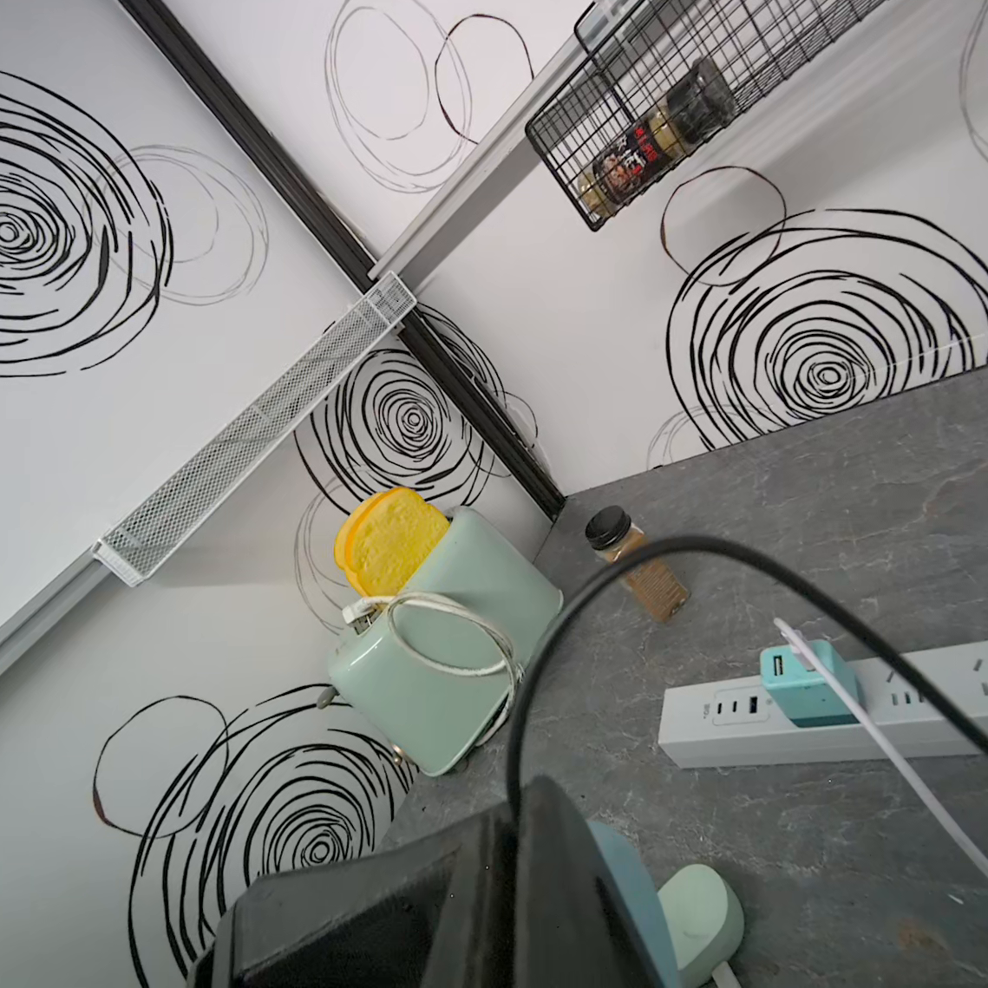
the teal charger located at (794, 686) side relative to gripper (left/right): Right
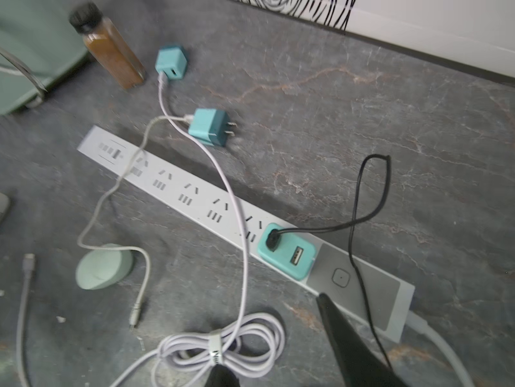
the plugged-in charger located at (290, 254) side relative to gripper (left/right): Right
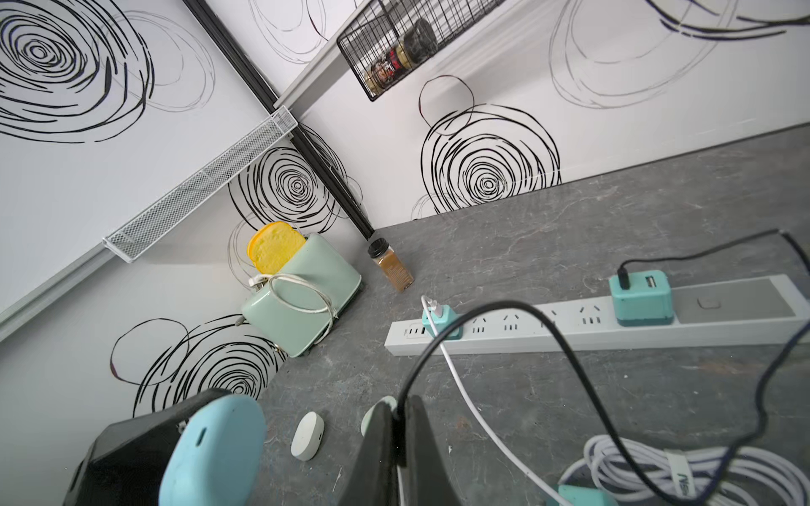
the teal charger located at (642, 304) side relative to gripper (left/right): Right
